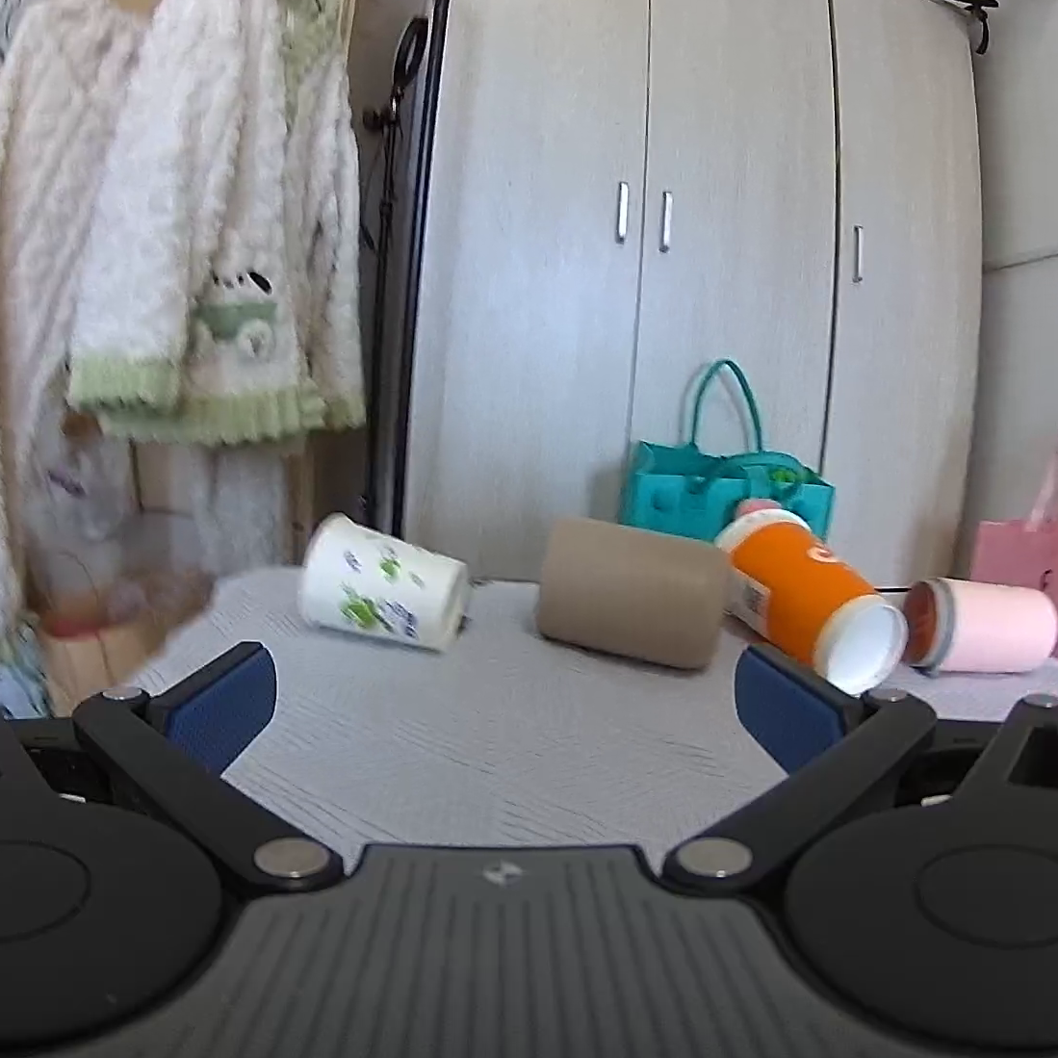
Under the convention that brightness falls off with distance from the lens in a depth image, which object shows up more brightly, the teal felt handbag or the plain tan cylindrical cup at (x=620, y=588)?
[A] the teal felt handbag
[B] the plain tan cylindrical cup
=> [B] the plain tan cylindrical cup
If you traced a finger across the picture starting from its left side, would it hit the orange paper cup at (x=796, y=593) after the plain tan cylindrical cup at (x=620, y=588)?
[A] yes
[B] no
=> [A] yes
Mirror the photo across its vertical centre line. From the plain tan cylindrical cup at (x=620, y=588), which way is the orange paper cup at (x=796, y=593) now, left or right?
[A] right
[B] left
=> [B] left
